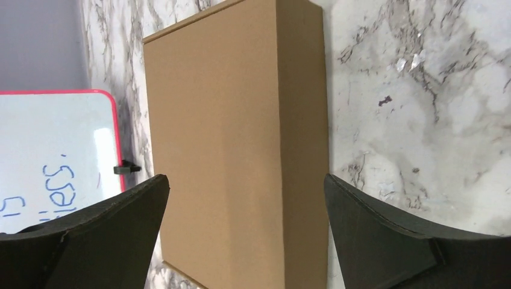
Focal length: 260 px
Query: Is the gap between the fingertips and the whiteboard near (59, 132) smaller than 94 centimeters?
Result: yes
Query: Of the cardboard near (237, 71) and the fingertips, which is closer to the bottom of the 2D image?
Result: the fingertips
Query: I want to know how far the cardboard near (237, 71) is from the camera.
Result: 20 centimeters
